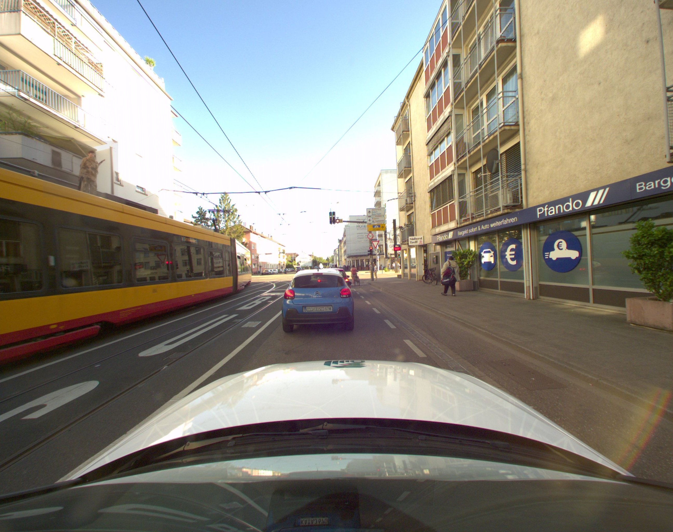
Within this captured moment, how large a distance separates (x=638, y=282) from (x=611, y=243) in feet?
6.05

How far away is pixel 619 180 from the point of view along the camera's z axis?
566 cm

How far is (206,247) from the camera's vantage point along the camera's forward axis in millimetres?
10722

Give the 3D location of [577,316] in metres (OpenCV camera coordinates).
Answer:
(5.32, 1.15, 5.67)

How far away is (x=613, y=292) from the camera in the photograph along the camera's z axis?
594cm

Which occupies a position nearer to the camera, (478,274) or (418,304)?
(418,304)

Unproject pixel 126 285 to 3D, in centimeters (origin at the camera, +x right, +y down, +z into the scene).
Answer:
(-539, 53, 632)

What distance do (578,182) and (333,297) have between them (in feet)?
23.1

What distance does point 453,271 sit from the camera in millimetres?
9927

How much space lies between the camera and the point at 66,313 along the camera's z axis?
15.9ft

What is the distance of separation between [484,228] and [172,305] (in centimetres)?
1151

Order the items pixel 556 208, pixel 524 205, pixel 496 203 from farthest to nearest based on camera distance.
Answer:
1. pixel 496 203
2. pixel 524 205
3. pixel 556 208

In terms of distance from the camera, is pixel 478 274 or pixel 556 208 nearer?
pixel 556 208

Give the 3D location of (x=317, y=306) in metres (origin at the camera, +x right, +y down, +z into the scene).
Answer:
(-0.52, 0.93, 5.63)

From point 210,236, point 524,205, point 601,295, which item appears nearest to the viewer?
point 601,295

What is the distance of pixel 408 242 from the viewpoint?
63.5 ft

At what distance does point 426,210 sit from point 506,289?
8.62 m

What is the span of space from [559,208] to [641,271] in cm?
257

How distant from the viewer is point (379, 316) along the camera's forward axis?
299 inches

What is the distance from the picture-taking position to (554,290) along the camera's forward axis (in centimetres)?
753

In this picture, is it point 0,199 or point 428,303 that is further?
point 428,303

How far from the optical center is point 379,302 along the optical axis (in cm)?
1069

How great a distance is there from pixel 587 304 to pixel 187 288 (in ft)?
39.9
